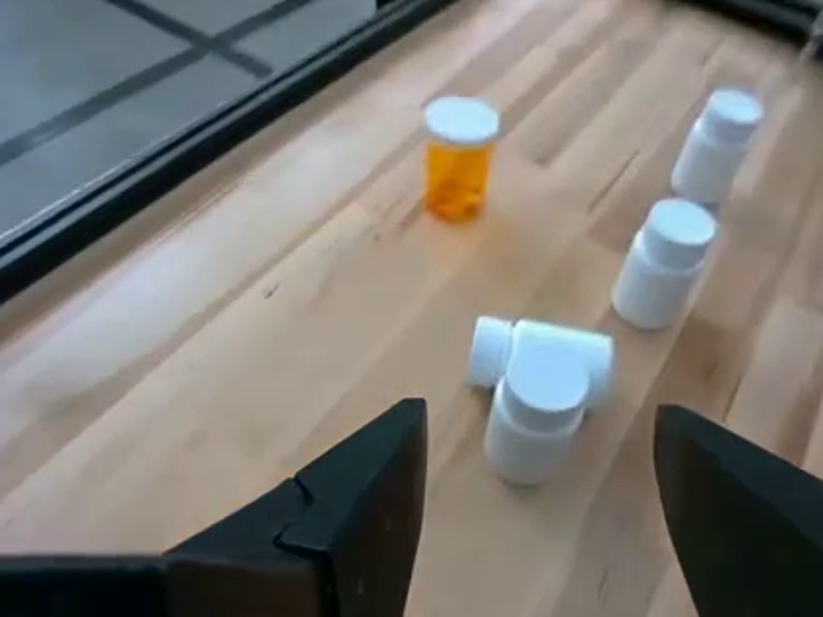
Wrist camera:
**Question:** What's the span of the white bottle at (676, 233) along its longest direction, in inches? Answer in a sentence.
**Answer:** The maximum extent of the white bottle at (676, 233) is roughly 3.0 in.

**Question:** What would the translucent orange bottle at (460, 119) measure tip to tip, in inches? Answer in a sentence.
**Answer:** From one end to the other, the translucent orange bottle at (460, 119) is roughly 3.0 in.

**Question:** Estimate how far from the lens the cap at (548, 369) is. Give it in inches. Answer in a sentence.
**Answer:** From the lens, the cap at (548, 369) is about 10.4 in away.

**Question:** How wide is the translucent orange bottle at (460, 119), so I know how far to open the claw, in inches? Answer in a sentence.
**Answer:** In reality, the translucent orange bottle at (460, 119) is 1.5 in wide.

